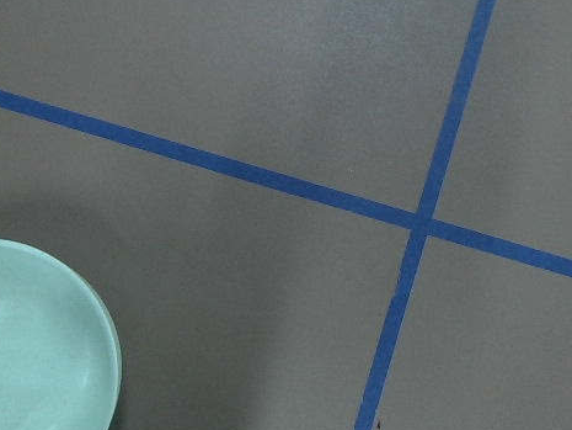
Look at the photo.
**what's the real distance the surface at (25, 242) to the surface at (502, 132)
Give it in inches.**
The real-world distance between the surface at (25, 242) and the surface at (502, 132) is approximately 11.4 inches.

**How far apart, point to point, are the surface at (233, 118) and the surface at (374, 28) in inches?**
The estimated distance from the surface at (374, 28) to the surface at (233, 118) is 4.0 inches.

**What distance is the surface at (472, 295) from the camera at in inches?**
The distance from the camera to the surface at (472, 295) comes out to 13.0 inches.

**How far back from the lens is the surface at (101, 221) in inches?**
The picture puts the surface at (101, 221) at a depth of 13.2 inches.

